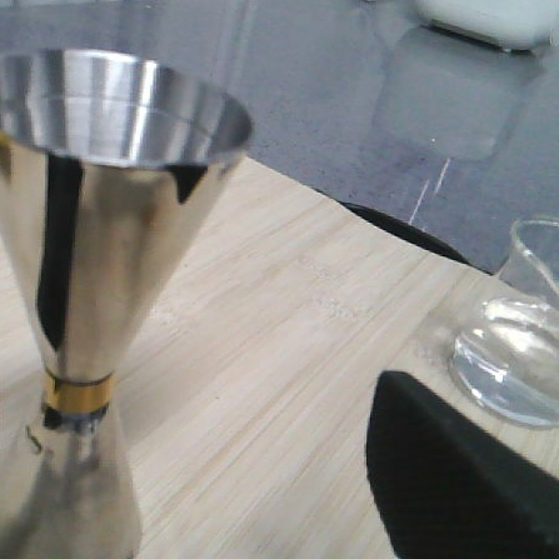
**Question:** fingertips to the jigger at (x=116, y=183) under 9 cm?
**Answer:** Yes.

